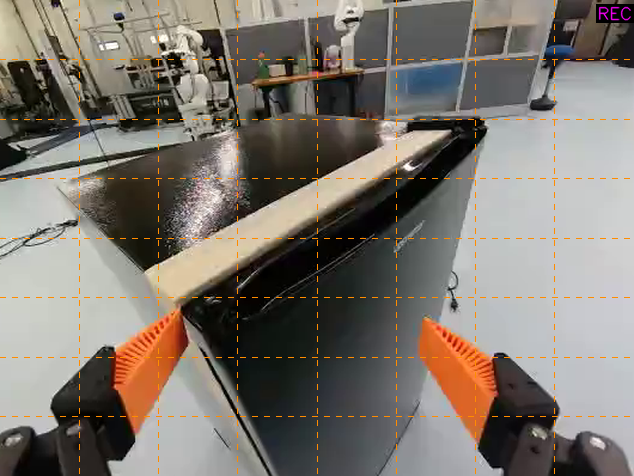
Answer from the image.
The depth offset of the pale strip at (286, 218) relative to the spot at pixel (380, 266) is -4 cm.
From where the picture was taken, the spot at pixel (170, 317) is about 16 cm away.
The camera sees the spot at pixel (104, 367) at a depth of 11 cm.
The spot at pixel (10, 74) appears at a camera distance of 475 cm.
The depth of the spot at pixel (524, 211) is 175 cm.
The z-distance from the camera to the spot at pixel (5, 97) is 473 cm.
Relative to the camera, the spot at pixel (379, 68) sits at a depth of 331 cm.
